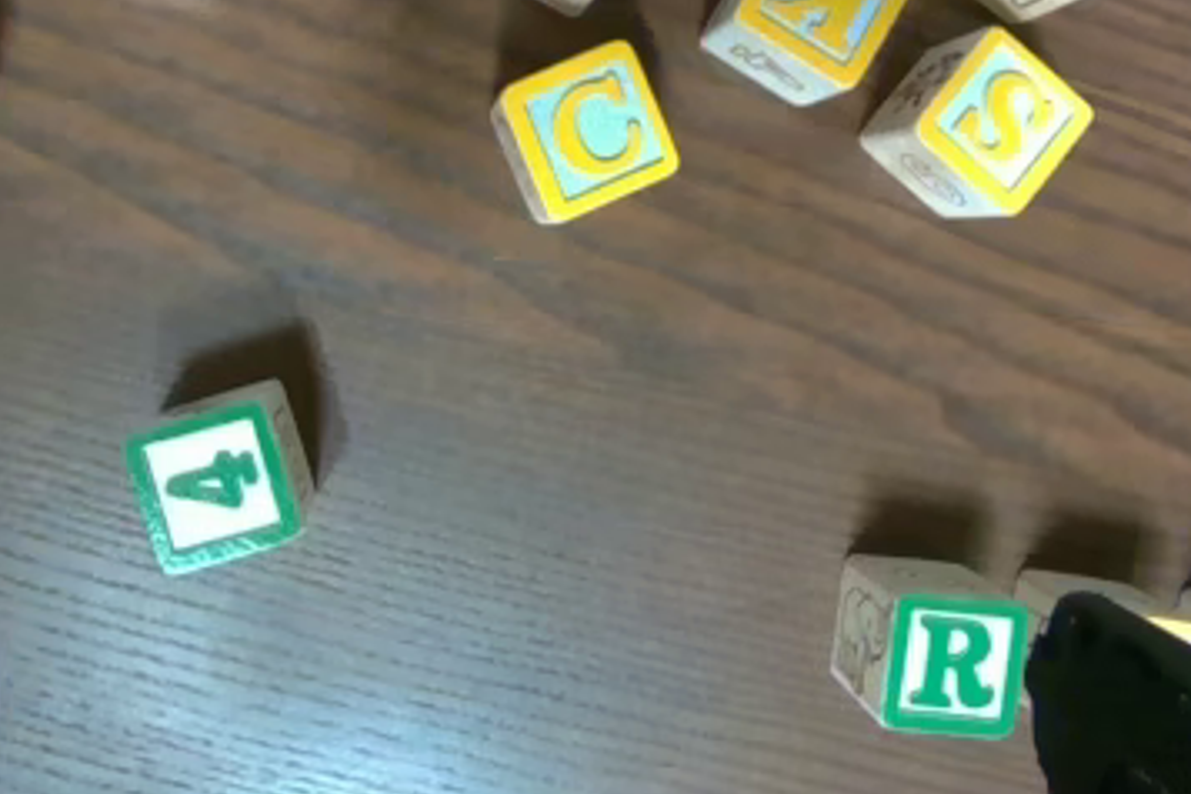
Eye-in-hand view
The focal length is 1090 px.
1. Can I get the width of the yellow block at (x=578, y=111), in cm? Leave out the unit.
3.1
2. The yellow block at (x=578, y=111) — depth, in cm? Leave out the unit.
22.3
